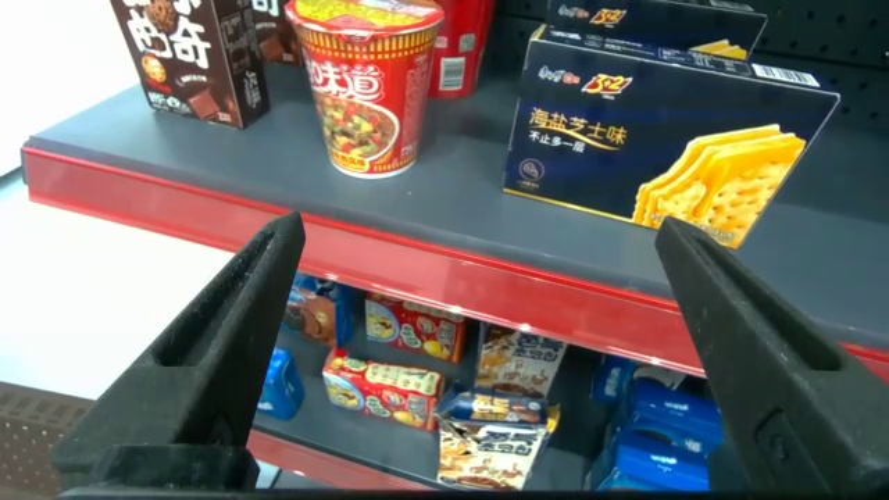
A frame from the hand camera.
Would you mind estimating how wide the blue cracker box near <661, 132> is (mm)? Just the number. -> 107
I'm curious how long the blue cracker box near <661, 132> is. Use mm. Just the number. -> 158
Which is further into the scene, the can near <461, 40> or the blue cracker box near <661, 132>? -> can
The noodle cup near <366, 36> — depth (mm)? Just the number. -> 251
